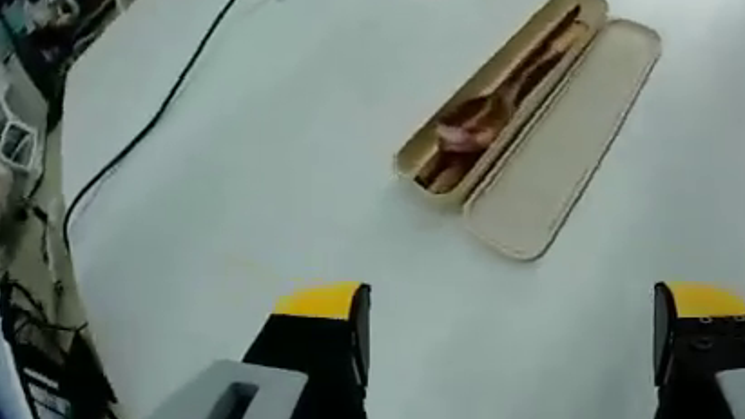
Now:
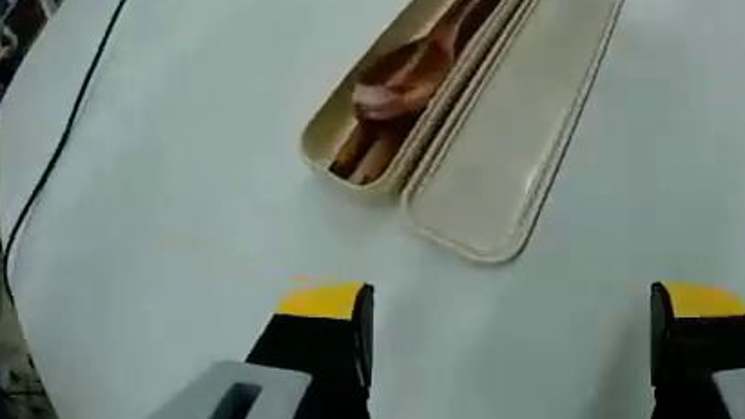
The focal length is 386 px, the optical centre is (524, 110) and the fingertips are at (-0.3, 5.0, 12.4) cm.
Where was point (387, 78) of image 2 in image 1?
[463, 122]
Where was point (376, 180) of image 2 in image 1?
[447, 192]
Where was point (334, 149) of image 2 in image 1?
[418, 165]
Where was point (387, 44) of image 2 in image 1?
[464, 95]
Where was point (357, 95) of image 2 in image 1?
[440, 131]
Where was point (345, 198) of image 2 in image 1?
[421, 204]
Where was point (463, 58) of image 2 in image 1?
[520, 111]
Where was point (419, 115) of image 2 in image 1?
[485, 150]
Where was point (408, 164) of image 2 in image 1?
[473, 183]
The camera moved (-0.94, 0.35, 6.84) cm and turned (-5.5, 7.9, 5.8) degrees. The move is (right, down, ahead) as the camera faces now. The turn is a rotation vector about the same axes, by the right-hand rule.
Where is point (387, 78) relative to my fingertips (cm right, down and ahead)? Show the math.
Match in image 1: (463, 122)
Lens distortion: too large to triangulate
Depth by eye ≈ 16.9 cm
Right of the camera ≈ -6.3 cm
Down from the camera ≈ -1.5 cm
From the fingertips = (right, down, depth) - fingertips = (-6.3, -1.5, 16.9) - (-0.3, 5.0, 12.4) = (-6.0, -6.5, 4.5) cm
Between the fingers? no
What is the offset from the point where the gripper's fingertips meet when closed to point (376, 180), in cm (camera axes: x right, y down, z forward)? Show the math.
Match in image 1: (447, 192)
Lens distortion: too large to triangulate
Depth by eye ≈ 16.2 cm
Right of the camera ≈ -6.7 cm
Down from the camera ≈ 3.1 cm
From the fingertips = (right, down, depth) - fingertips = (-6.7, 3.1, 16.2) - (-0.3, 5.0, 12.4) = (-6.4, -1.9, 3.8) cm
Between the fingers? no
